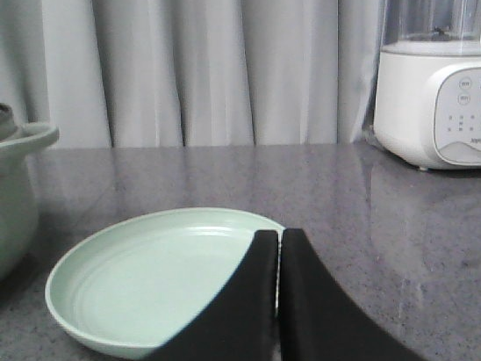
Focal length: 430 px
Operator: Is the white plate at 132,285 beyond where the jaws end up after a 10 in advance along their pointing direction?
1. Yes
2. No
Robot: 2. No
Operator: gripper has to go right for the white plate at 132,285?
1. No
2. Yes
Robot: 1. No
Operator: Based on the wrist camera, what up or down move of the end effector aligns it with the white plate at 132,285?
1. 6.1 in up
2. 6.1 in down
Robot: 2. 6.1 in down
